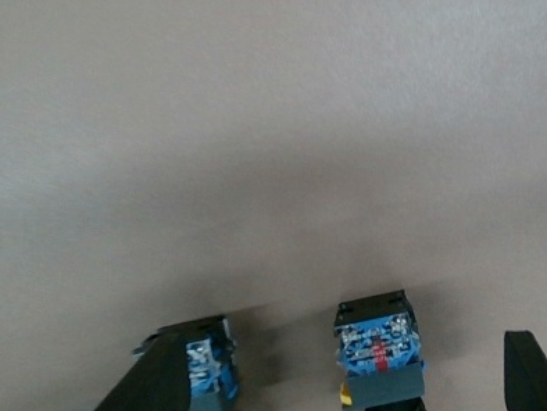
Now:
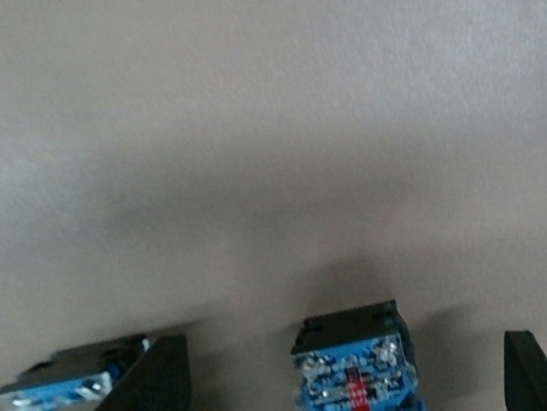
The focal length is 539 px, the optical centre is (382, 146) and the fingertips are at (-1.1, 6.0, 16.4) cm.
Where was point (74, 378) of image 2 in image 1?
[186, 342]
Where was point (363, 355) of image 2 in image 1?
[382, 327]
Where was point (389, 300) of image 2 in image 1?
[400, 290]
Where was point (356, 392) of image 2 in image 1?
[378, 352]
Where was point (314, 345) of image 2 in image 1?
[348, 320]
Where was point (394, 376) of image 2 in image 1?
[405, 341]
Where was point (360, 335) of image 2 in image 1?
[380, 313]
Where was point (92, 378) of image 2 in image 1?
[197, 343]
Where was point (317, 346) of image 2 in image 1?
[350, 321]
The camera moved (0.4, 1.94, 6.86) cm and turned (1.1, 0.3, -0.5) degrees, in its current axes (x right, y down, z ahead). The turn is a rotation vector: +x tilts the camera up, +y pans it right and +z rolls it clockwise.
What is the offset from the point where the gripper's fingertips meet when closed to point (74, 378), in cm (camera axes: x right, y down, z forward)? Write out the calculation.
Same point in image 1: (186, 342)
Lens distortion: small
Without the rotation = (186, 342) rotated by (-1.1, -0.3, 0.5) degrees = (180, 352)
Disparity in x = 180 − 74 = 106 px
Pixels from centre = 180 − 382 = -202 px
Depth = (focal length × move right − pixels from centre × move ahead) / disparity = (539 × 0.4 − (-202) × 6.86) / 106 = (215.6 − (-1385.72)) / 106 = 1601.32 / 106 = 15.1 cm
Right of the camera = (x − centre x) × depth / focal length = (74 − 382) × 15.1 / 539 = -8.6 cm
Down from the camera = (y − centre y) × depth / focal length = (378 − 146) × 15.1 / 539 = 6.5 cm
Offset = (right, down, depth) − fingertips = (-8.6, 6.5, 15.1) − (-1.1, 6.0, 16.4) = (-7.5, 0.5, -1.3) cm
Between the fingers? no
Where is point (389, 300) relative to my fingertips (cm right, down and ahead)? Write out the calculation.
Same point in image 1: (400, 290)
Lens distortion: small
Without the rotation = (400, 290) rotated by (-1.1, -0.3, 0.5) degrees = (396, 301)
Disparity in x = 396 − 389 = 7 px, too small to triangulate
Depth ≈ 18.2 cm
Right of the camera = (x − centre x) × depth / focal length = (389 − 382) × 18.2 / 539 = 0.2 cm
Down from the camera = (y − centre y) × depth / focal length = (300 − 146) × 18.2 / 539 = 5.2 cm
Offset = (right, down, depth) − fingertips = (0.2, 5.2, 18.2) − (-1.1, 6.0, 16.4) = (1.3, -0.8, 1.8) cm
Between the fingers? no
